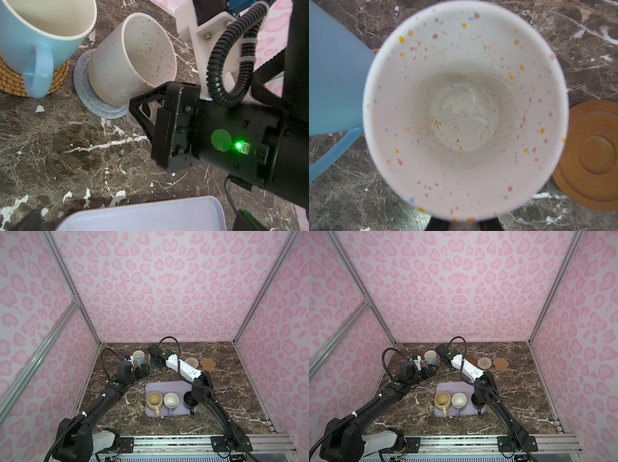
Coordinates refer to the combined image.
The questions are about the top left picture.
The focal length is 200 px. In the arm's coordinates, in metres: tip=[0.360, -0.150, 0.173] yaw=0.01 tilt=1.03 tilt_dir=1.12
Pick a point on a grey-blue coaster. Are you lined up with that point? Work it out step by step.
Grey-blue coaster: pixel (86, 95)
Spot straight below the gripper: (43, 210)
Offset right in the picture ≈ 0.030 m
Offset up in the picture ≈ 0.135 m
Picture right, in the arm's axes = (cos(yaw), sin(yaw)) = (cos(0.01), sin(0.01)) = (1.000, 0.010)
Picture up, in the arm's axes = (-sin(yaw), cos(yaw)) = (-0.010, 1.000)
Move = offset right × picture right + offset up × picture up = 0.030 × (1.000, 0.010) + 0.135 × (-0.010, 1.000) = (0.029, 0.135) m
Goal = tip + move = (0.360, -0.150) + (0.029, 0.135) = (0.389, -0.015) m
Distance to move = √(0.029² + 0.135²) = 0.138 m
Lined up (within 0.02 m)? 0.138 ≥ 0.02, so no
